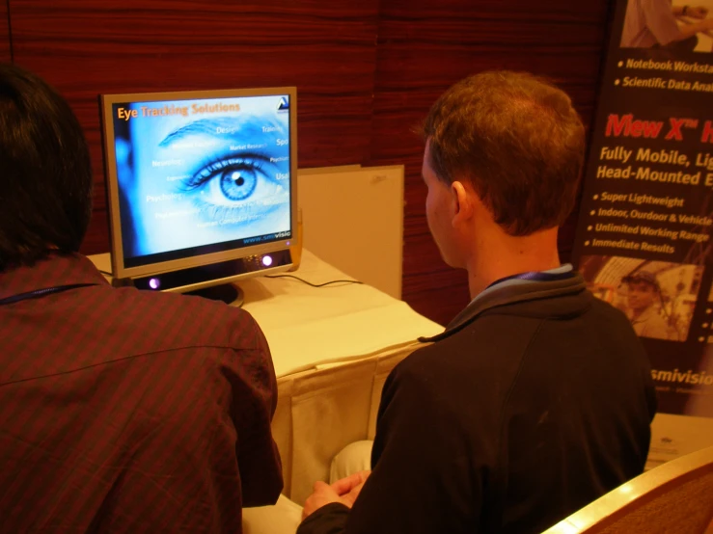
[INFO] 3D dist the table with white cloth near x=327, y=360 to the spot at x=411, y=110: 3.3 feet
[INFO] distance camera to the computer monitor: 6.5 feet
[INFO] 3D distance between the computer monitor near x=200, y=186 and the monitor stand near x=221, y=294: 0.8 feet
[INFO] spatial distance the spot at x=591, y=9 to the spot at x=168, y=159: 4.7 feet
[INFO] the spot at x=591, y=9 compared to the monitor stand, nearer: the monitor stand
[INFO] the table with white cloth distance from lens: 6.1 feet
